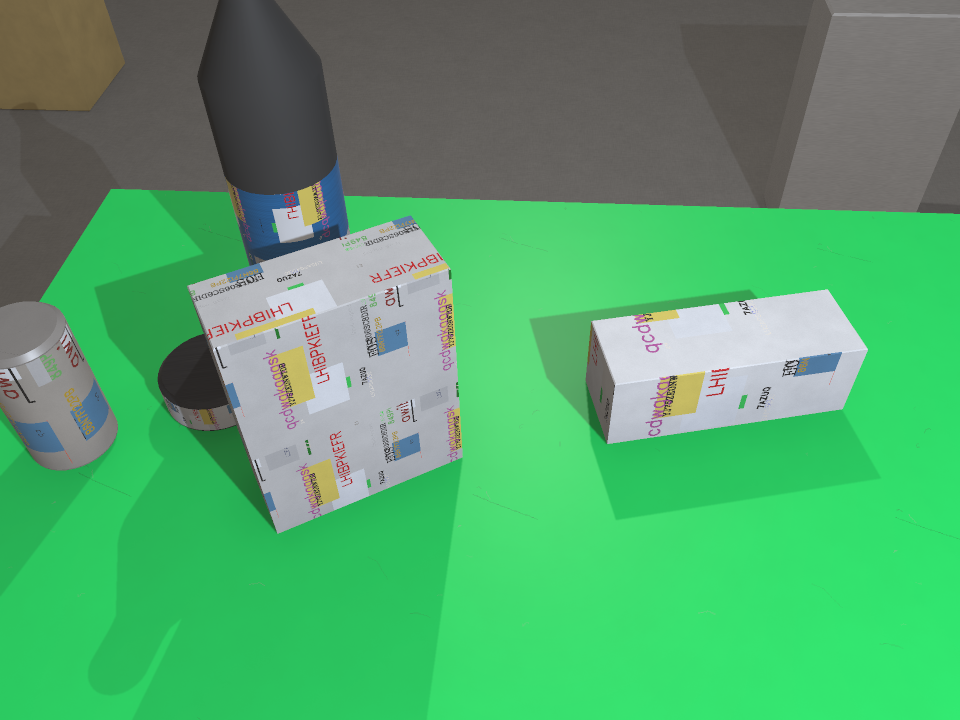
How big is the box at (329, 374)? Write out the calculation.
Physical size ~ 14.8 cm
Edge pixels: (231, 410), (454, 330)
Size in pixels = sqrt((454 - 231)**2 + (410 - 330)**2) = 237 px
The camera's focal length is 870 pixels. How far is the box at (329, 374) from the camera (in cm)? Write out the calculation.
Depth = focal length * physical size / size in pixels = 870 * 14.8 / 237 = 54.3 cm
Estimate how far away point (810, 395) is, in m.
0.669
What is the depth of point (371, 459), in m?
0.615
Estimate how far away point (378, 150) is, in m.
2.078
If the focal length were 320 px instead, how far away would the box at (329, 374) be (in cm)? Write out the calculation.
Depth = focal length * physical size / size in pixels = 320 * 14.8 / 237 = 20.0 cm
